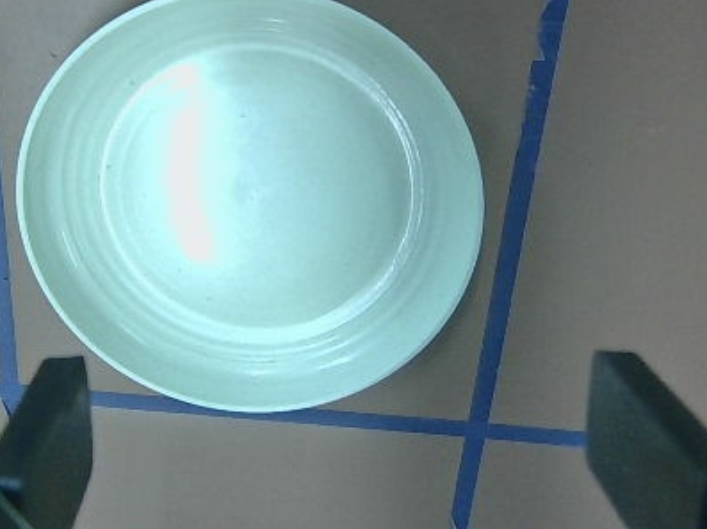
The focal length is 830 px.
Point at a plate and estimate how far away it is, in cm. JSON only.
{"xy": [250, 191], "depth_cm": 36.6}
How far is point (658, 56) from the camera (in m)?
0.34
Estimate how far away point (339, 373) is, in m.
0.38
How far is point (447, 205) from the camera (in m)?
0.35
